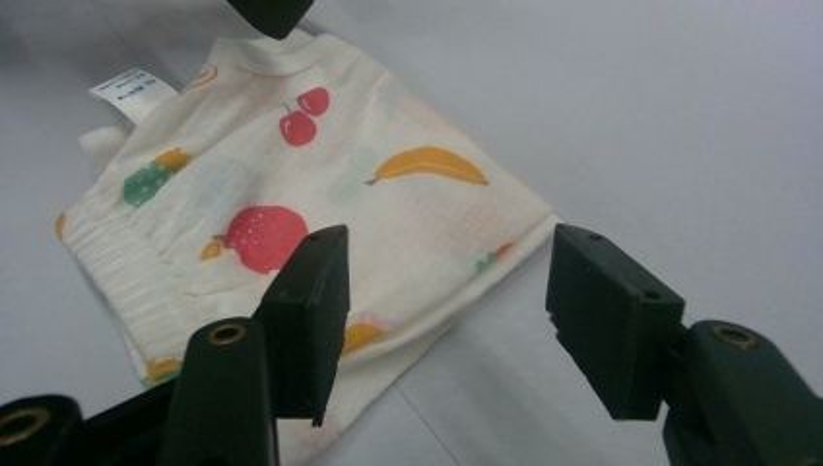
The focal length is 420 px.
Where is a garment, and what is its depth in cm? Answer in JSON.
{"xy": [296, 146], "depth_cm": 18.3}
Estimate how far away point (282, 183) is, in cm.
17.7
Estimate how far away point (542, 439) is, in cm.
13.0
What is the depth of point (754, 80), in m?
0.212
